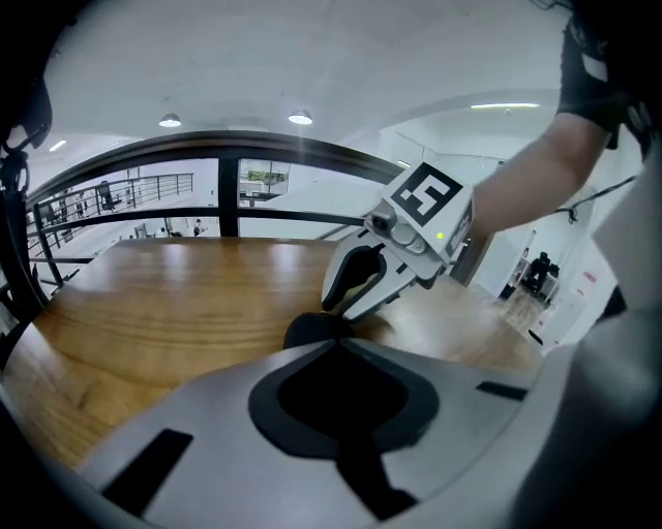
### From where this photo was taken, how far away is the point at (x=299, y=261)? Use centimeters. Just the number.
32.8

### If I drew a straight line from the point at (x=270, y=271) to the point at (x=460, y=172), how long would it be? Use centimeters. Just the number.
415.8

### Tell which is farther away: the point at (x=460, y=172) or the point at (x=270, y=271).
point at (x=460, y=172)

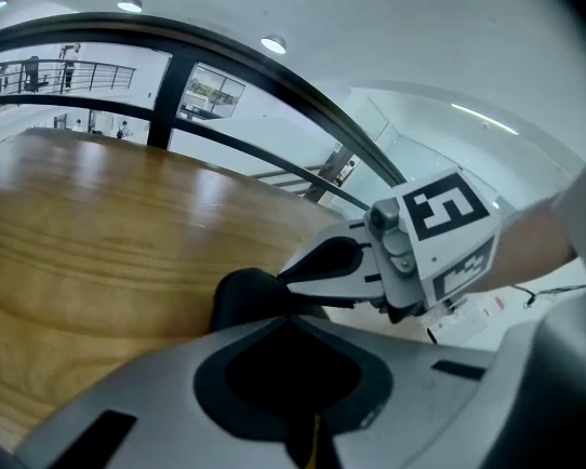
### From where this photo was taken, how far away is the point at (x=176, y=190)? Use centimeters. Just the number.
21.5

### If I drew a straight line from the point at (x=354, y=225) to the point at (x=274, y=128), how long would it be? Use centimeters. Just the number.
196.1

### Tell which is farther away: the point at (x=354, y=225) or the point at (x=407, y=185).
point at (x=354, y=225)

